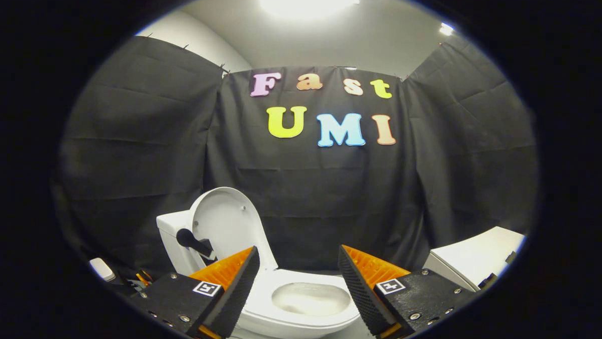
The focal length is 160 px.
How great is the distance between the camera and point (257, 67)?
2746 mm

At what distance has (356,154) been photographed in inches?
46.82

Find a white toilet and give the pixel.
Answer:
(296, 314)

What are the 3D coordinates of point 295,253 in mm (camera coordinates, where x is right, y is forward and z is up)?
(-40, 1083, -720)

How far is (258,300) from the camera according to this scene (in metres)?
0.340

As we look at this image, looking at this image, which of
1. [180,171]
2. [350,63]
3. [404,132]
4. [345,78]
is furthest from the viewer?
[350,63]

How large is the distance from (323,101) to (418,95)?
918 millimetres

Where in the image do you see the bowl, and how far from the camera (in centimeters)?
(309, 298), 39.6 centimeters

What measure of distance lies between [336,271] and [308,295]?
0.769 m

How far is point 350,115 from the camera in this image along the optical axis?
1288 millimetres

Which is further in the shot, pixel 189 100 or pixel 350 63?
pixel 350 63

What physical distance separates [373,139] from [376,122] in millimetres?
197

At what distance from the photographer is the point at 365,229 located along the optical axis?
1.072 m

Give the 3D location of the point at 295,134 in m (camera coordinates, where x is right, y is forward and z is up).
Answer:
(-0.046, 1.280, 0.319)

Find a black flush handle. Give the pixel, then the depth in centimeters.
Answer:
[191,241], 24.6 centimeters

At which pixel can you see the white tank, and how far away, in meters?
(171, 234), 0.277 meters

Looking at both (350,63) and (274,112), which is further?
(350,63)

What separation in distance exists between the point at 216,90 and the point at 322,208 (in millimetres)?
1689

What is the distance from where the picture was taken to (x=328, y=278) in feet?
1.490

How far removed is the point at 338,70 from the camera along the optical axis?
1.462m

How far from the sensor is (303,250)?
42.59 inches
